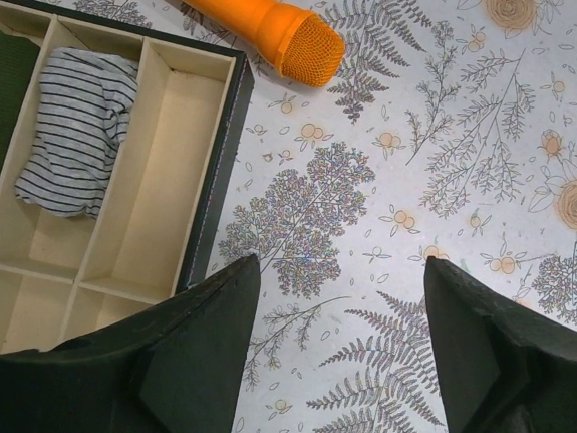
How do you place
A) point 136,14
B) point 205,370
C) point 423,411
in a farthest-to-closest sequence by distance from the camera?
point 136,14
point 423,411
point 205,370

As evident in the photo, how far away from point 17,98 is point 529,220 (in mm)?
366

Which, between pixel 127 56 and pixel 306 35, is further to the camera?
pixel 127 56

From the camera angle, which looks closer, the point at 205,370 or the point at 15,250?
the point at 205,370

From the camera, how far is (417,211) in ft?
1.051

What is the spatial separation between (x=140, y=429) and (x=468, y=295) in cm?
7.3

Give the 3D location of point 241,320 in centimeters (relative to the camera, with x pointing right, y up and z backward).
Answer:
(-1.4, -3.2, -13.4)

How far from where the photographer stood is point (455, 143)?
32.3 centimetres

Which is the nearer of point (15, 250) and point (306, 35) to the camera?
point (306, 35)

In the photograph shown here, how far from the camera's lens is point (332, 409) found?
12.32 inches

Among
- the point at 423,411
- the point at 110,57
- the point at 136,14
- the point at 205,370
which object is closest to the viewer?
the point at 205,370

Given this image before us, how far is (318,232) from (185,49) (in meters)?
0.153

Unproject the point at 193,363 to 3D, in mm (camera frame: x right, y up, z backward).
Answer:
(-20, -31, -94)

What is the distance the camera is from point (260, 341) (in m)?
0.319

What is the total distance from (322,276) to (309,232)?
3.4 cm

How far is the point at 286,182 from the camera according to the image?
32.7cm

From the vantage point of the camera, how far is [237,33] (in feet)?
1.028

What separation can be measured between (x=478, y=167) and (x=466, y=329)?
26.0 centimetres

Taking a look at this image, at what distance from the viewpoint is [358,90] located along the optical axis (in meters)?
0.330

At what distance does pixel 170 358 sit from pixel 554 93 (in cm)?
35.9

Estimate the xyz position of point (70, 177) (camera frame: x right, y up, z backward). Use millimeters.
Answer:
(-132, 24, -282)

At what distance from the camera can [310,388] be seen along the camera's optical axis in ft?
1.033

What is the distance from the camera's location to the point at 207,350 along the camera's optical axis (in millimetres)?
102
